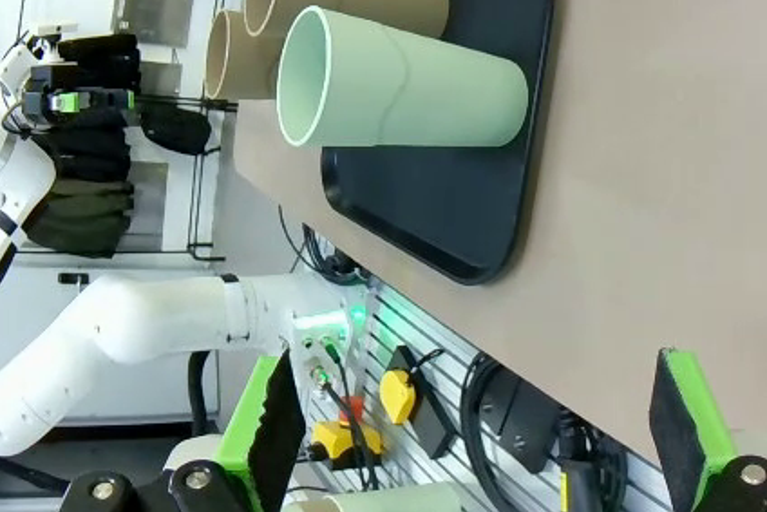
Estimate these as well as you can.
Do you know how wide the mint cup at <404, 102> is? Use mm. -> 73 millimetres
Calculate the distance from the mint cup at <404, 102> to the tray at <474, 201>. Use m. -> 0.138 metres
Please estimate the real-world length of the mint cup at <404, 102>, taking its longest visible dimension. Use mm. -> 174 millimetres
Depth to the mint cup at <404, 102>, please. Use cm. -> 39.8 centimetres
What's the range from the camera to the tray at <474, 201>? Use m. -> 0.511 metres
